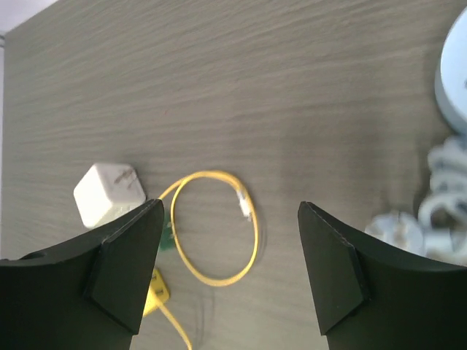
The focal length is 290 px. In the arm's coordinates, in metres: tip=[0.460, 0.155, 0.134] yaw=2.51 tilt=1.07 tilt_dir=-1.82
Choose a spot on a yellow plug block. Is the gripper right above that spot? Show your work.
Yellow plug block: at (157, 293)
Where the gripper would land: (306, 204)
Offset right in the picture ≈ -0.171 m
Offset up in the picture ≈ -0.104 m
Picture right, in the arm's axes = (cos(yaw), sin(yaw)) = (cos(2.51), sin(2.51)) = (-0.807, 0.590)
Picture up, in the arm's axes = (-sin(yaw), cos(yaw)) = (-0.590, -0.807)
Move = offset right * picture right + offset up * picture up = -0.171 * (-0.807, 0.590) + (-0.104) * (-0.590, -0.807) = (0.199, -0.017) m
Target = tip + move = (0.460, 0.155) + (0.199, -0.017) = (0.659, 0.138) m
Length of the move = sqrt(0.199^2 + (-0.017)^2) = 0.200 m
Lined up (within 0.02 m)? 0.200 >= 0.02, so no
